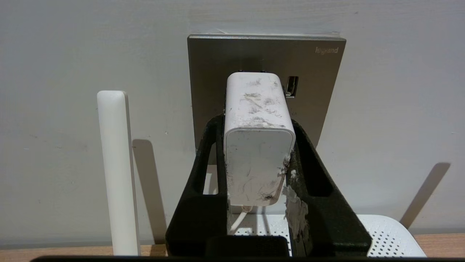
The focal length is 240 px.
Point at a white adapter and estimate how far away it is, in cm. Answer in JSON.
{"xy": [259, 141], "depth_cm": 10.2}
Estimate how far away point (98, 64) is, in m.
0.133
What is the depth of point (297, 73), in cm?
13.2
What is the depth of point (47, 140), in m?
0.159
